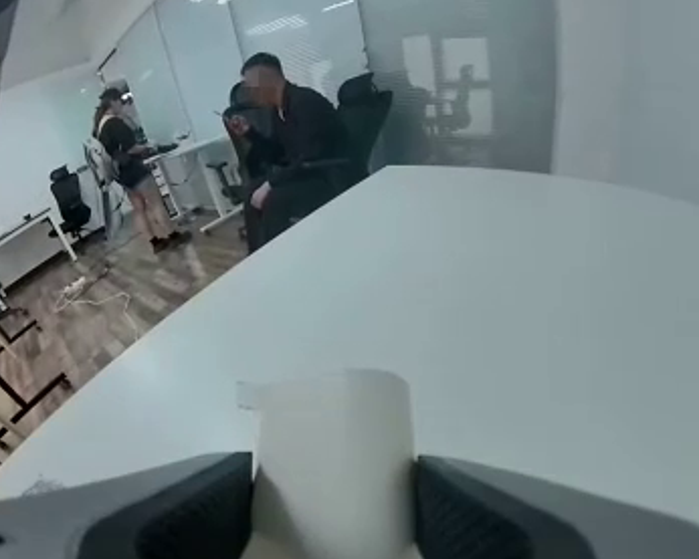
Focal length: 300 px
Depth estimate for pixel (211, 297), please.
Approximately 30.4 cm.
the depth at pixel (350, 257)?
32.4 cm from the camera.
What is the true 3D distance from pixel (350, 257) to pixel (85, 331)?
~224.3 cm
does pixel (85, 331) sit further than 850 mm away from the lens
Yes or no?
yes
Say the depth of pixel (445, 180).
48.5 cm or so.
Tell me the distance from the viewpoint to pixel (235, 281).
Depth: 32.3 cm.
